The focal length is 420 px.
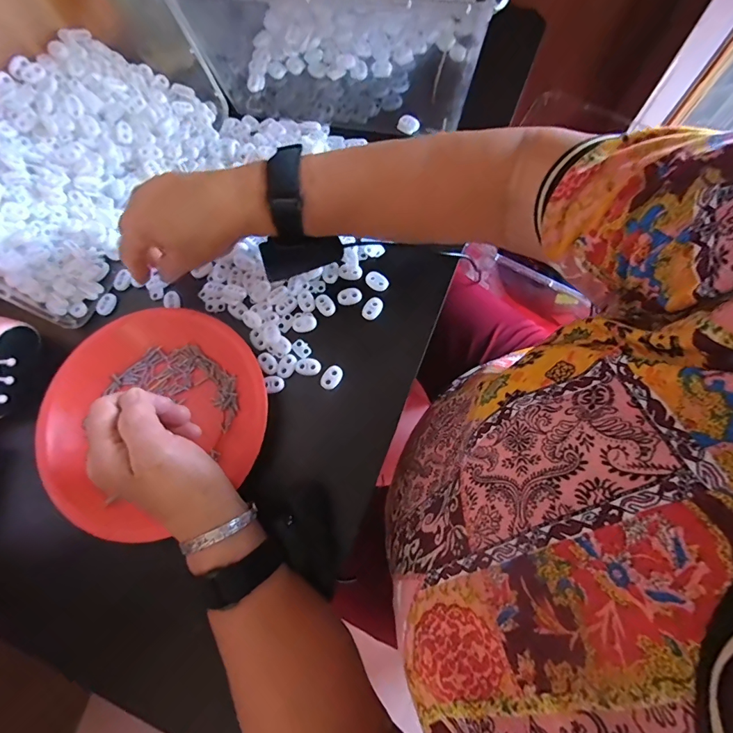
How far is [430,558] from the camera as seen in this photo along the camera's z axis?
0.854 ft

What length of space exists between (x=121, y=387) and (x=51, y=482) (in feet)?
0.309

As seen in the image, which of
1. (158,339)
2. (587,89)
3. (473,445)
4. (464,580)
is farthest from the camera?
(587,89)

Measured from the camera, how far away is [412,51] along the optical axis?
0.476 meters

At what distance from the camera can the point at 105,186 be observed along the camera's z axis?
1.377 ft

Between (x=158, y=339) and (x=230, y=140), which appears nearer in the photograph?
(x=158, y=339)

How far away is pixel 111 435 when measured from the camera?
0.263 metres

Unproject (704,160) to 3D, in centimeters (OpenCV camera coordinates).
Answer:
(15.5, -9.4, 19.0)

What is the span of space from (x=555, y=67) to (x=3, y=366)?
2.564 feet

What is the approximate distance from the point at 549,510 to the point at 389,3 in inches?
22.26

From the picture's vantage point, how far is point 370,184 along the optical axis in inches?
12.35

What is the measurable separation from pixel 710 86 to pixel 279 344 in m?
0.696

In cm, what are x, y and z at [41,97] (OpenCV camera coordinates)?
(-31.7, -26.3, 40.7)

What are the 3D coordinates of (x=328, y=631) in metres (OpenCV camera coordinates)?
(-0.028, 0.195, 0.306)

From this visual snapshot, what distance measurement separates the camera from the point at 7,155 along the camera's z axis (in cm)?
39.5

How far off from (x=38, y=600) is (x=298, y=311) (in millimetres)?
344

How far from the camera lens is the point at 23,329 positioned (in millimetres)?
388

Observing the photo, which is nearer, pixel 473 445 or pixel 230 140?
pixel 473 445

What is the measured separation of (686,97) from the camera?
58.0cm

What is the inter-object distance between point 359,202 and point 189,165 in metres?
0.232

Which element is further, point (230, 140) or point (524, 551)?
point (230, 140)

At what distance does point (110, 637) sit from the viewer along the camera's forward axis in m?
0.365

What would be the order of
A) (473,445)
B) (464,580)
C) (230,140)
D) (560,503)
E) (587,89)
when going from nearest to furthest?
(560,503) → (464,580) → (473,445) → (230,140) → (587,89)
